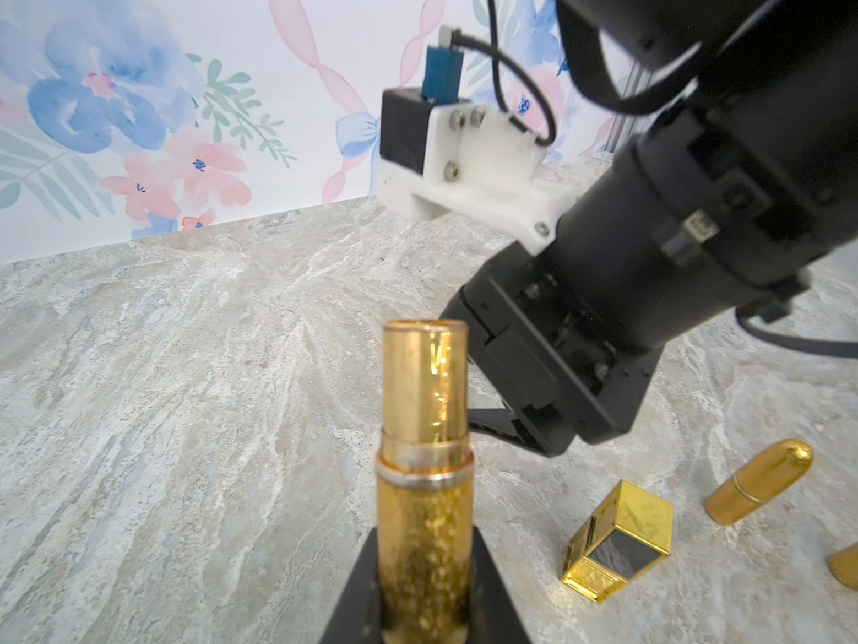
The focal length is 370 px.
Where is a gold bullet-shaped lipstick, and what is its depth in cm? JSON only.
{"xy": [779, 465], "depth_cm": 20.0}
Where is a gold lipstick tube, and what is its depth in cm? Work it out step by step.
Pixel: (412, 508)
Endpoints: (377, 487), (472, 487)
Apparent size = 472 − 377 = 95 px
True size ≈ 1.7 cm
Depth = focal length × true size ÷ apparent size = 370 × 1.7 ÷ 95 = 6.6 cm
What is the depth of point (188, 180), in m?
0.441
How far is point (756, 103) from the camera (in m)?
0.085
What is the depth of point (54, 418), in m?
0.262
